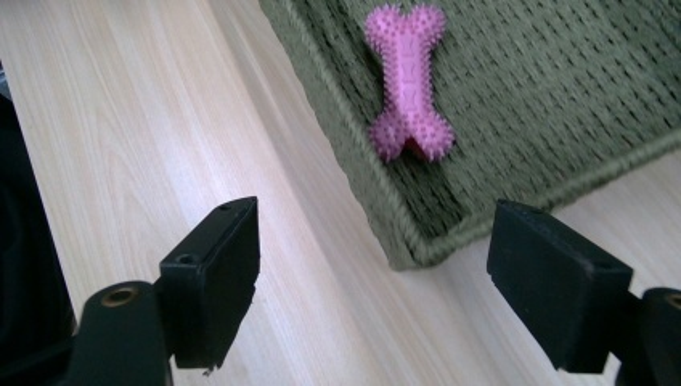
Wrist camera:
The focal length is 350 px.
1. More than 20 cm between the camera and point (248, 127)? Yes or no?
Yes.
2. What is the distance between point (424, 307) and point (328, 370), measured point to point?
It comes to 7.7 cm.
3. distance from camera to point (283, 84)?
It's about 28.6 cm away.
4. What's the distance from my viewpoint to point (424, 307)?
23.5 cm from the camera.
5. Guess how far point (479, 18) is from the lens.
Depth: 27.3 cm.
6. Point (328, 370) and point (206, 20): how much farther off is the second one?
The gap is 7.6 cm.
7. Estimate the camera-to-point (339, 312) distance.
About 24.2 cm from the camera.
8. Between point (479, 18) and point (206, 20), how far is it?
I'd say 23.3 cm.
